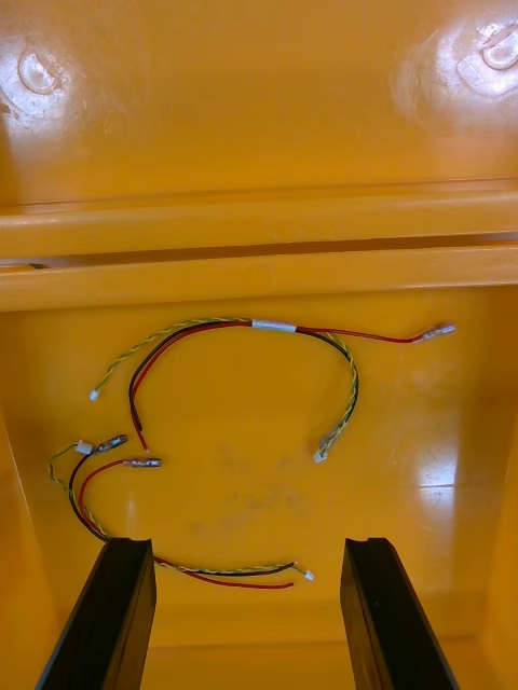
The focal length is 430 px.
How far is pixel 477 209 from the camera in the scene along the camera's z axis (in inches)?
5.91

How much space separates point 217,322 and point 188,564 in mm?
167

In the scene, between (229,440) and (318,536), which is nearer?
(229,440)

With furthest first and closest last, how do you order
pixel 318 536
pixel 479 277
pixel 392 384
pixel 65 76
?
pixel 318 536, pixel 392 384, pixel 65 76, pixel 479 277

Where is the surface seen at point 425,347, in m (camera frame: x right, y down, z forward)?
(0.097, 0.002, 0.234)

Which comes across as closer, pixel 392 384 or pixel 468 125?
pixel 468 125

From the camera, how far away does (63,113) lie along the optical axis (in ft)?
0.637

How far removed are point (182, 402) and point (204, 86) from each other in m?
0.159

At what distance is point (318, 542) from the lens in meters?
0.275

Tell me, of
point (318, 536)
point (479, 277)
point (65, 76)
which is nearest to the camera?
point (479, 277)

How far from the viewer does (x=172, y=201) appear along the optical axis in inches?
7.93

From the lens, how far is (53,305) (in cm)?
15.8

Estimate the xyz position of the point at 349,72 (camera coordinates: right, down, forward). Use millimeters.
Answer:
(45, -123, 190)

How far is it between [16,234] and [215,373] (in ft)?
0.397

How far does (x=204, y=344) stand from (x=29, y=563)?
0.611 feet

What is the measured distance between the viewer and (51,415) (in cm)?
24.3

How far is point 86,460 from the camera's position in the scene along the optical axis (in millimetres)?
252

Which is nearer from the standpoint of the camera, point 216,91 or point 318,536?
point 216,91

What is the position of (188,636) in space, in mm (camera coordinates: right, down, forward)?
(-44, 211, 304)

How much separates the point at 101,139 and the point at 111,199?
2.7 centimetres

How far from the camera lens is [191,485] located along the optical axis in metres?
0.260

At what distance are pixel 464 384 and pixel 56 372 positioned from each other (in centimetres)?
22.9

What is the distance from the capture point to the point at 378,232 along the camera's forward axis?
0.500ft
